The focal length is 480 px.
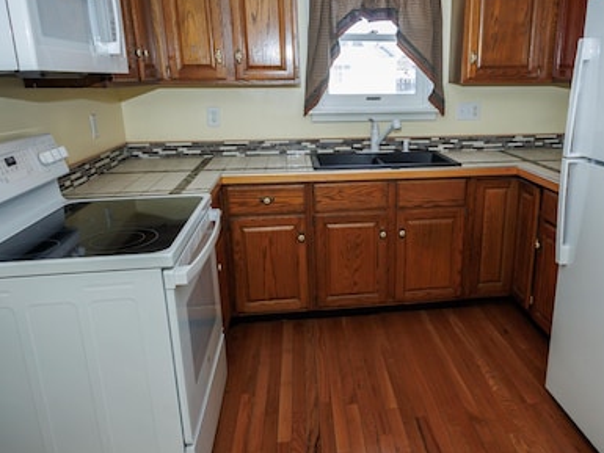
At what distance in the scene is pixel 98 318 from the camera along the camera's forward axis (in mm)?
1471

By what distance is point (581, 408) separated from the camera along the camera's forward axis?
5.70 feet

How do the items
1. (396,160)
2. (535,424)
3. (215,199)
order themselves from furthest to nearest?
(396,160)
(215,199)
(535,424)

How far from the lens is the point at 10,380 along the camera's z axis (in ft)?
4.97

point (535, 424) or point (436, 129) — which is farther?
point (436, 129)

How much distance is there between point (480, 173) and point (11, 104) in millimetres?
2112

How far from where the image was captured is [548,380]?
200 centimetres

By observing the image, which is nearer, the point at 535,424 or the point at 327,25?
the point at 535,424

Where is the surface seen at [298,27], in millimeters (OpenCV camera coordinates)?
(-5, -1157, 2803)

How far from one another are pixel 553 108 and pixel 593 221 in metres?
1.77

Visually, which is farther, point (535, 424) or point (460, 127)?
point (460, 127)

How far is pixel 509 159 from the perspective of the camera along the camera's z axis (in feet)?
8.89

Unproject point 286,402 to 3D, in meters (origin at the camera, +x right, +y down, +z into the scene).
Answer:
(-0.05, 0.77, 2.16)

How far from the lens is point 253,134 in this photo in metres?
3.02

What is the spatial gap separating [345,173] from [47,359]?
60.8 inches

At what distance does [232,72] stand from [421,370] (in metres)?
1.83

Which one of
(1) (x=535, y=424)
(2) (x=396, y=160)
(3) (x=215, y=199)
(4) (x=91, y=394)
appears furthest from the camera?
(2) (x=396, y=160)

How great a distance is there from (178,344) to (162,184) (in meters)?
1.03

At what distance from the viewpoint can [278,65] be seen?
267 cm

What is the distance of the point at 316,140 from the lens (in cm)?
301

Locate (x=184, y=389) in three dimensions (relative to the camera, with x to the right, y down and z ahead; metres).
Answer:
(-0.35, 0.50, 1.57)

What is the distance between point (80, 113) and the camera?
2439 millimetres

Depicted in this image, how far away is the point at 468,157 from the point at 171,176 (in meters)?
1.67
